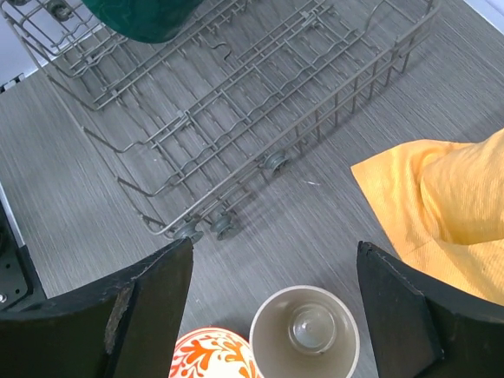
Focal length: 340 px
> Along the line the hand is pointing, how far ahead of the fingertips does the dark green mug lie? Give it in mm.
roughly 159 millimetres
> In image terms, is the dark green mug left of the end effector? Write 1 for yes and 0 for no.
1
